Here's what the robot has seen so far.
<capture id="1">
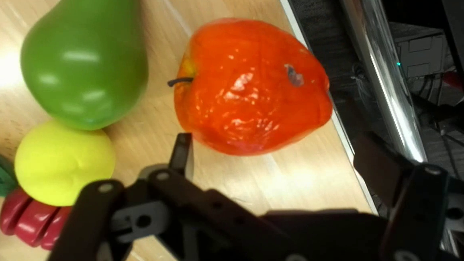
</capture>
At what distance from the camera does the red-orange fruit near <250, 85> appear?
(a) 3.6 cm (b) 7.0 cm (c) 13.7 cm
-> (c)
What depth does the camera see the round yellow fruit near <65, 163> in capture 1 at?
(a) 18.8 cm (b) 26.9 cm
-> (a)
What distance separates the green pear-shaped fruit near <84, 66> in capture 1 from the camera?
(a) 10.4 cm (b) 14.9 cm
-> (b)
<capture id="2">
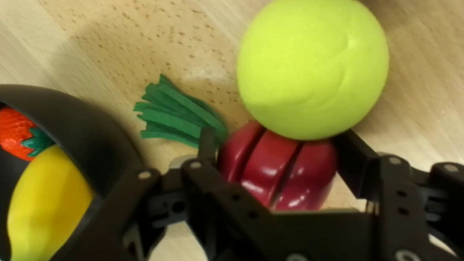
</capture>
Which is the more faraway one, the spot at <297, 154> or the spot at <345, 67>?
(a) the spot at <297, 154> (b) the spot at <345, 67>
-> (a)
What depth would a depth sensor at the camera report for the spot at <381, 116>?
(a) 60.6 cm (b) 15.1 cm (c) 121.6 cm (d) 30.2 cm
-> (b)
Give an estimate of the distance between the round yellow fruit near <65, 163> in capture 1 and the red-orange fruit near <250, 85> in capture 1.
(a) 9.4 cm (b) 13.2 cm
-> (b)
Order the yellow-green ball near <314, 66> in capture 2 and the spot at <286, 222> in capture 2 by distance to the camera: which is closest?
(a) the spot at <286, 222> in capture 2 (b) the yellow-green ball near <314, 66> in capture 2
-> (a)
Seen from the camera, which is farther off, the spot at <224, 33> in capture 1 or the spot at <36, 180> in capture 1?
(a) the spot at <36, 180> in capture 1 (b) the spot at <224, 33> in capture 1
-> (a)
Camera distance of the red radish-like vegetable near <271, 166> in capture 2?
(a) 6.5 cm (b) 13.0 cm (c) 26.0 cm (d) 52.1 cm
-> (b)
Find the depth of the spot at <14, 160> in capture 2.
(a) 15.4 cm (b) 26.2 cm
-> (b)
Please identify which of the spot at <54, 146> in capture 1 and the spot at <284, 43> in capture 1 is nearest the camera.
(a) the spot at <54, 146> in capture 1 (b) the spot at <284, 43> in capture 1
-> (b)
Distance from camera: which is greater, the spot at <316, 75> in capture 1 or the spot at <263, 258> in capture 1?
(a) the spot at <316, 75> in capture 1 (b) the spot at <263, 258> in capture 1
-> (a)
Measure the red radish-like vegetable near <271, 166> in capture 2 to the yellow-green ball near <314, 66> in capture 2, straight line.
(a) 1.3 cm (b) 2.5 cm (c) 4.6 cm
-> (c)
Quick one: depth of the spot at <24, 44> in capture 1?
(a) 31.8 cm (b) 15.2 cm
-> (b)
